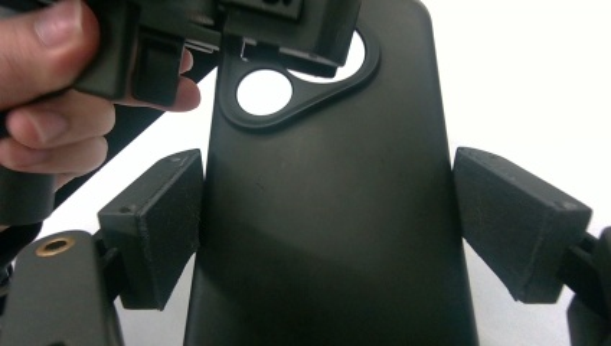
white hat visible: No
